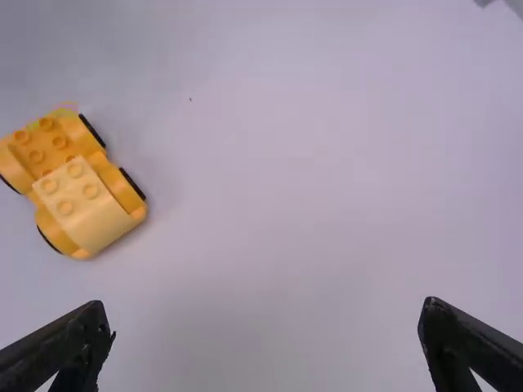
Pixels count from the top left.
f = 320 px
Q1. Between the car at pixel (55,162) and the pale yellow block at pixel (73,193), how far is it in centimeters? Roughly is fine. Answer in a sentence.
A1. Between the pale yellow block at pixel (73,193) and the car at pixel (55,162), the distance is 4 centimeters.

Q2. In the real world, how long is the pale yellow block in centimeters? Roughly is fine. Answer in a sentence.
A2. The estimated length of the pale yellow block is 5 centimeters.

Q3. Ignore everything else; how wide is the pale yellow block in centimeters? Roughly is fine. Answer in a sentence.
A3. To grasp the pale yellow block, the gripper must open about 3 centimeters.

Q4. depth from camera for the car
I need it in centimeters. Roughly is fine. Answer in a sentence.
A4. The estimated depth of the car from the camera is 20 centimeters.

